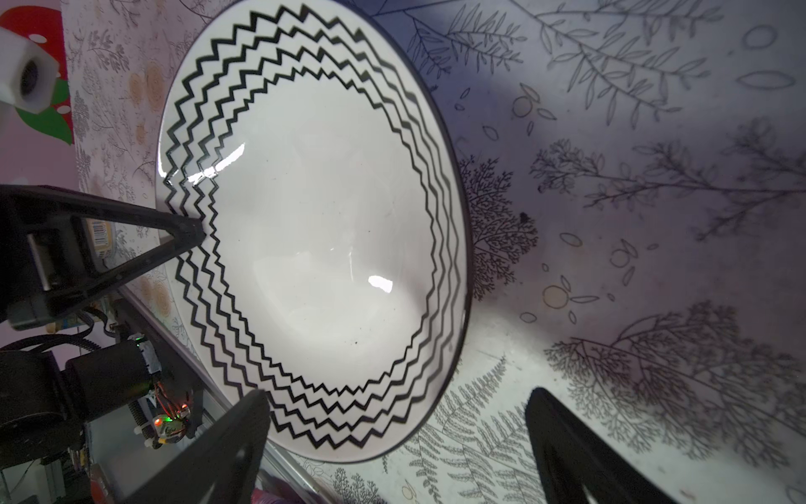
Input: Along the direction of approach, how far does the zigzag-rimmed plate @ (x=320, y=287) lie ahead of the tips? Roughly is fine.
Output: 8 cm
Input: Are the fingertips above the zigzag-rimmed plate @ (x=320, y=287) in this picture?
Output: No
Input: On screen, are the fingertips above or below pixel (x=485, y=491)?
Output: Above
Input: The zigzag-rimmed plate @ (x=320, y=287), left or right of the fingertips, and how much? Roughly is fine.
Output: Left 5 cm
